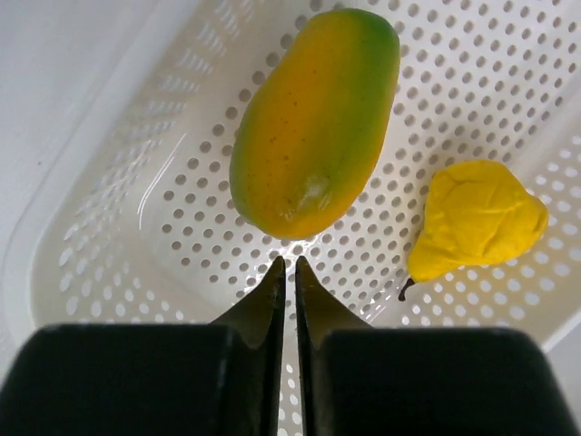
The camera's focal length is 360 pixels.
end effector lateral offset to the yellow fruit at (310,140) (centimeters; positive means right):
0.9
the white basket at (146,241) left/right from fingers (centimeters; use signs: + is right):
-8.6
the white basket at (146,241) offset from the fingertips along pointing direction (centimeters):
4.4
